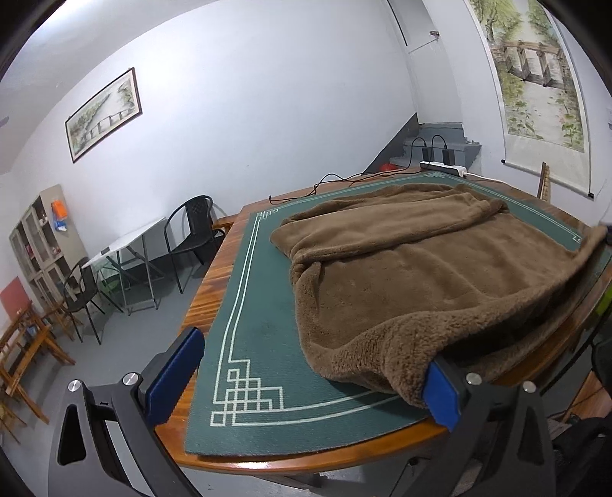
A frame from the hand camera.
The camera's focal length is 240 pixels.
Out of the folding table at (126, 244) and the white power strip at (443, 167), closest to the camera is the white power strip.
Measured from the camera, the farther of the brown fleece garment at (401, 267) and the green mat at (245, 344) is the brown fleece garment.
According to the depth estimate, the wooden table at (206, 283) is 46.3 centimetres from the camera.
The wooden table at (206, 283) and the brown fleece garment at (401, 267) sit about 37.5 centimetres from each other.
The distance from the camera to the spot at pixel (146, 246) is 228.4 centimetres.
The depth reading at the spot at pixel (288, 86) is 176.3 centimetres.
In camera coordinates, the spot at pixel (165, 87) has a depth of 156.4 centimetres.
